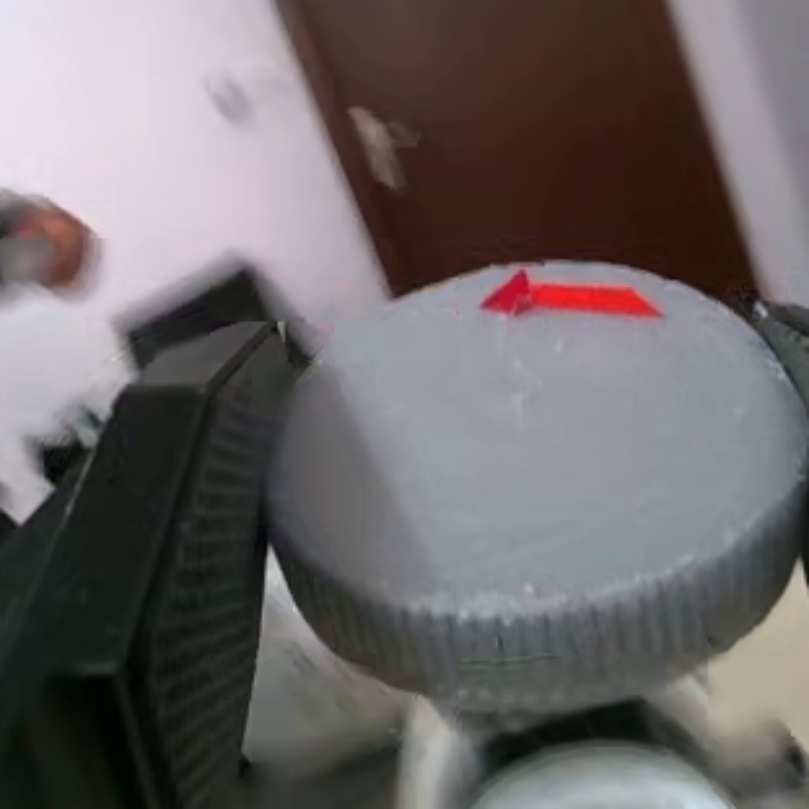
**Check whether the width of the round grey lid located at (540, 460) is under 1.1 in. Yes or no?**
no

